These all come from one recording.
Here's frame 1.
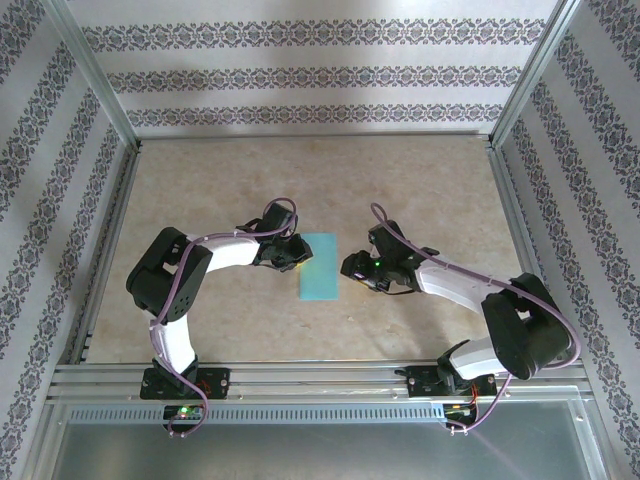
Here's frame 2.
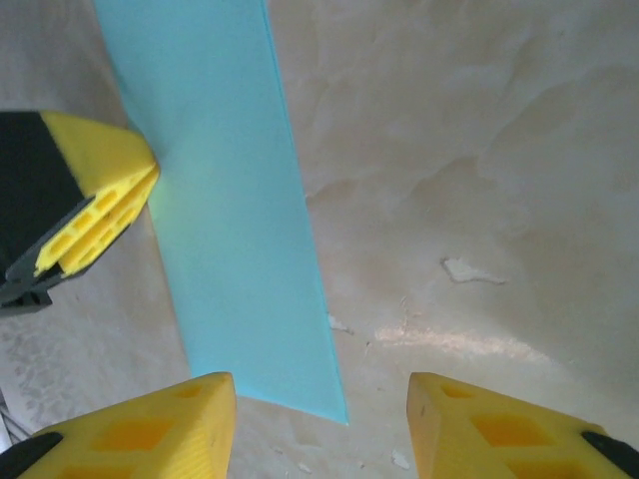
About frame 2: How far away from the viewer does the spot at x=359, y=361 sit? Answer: 5.5 in
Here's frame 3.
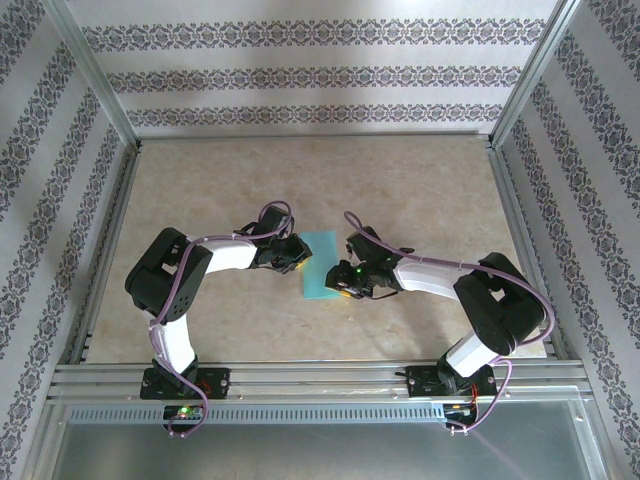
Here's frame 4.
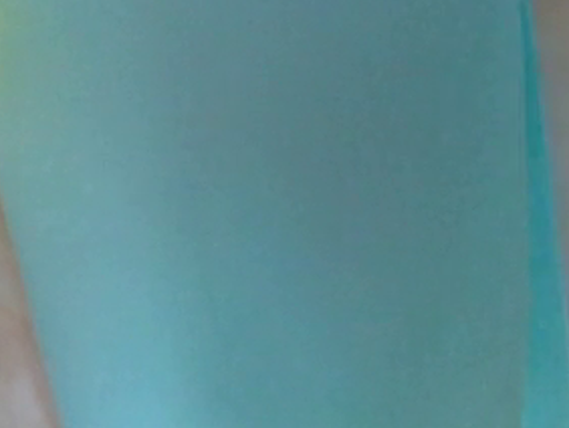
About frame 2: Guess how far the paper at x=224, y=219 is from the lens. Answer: 6.4 in
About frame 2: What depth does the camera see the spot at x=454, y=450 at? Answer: 2.5 in
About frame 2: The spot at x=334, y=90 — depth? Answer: 4.6 in
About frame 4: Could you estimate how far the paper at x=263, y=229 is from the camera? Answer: 4.1 in
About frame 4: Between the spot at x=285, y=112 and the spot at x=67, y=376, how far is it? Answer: 3.0 in
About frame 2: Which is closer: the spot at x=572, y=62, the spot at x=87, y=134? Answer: the spot at x=572, y=62
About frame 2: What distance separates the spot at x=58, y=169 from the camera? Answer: 5.3 in
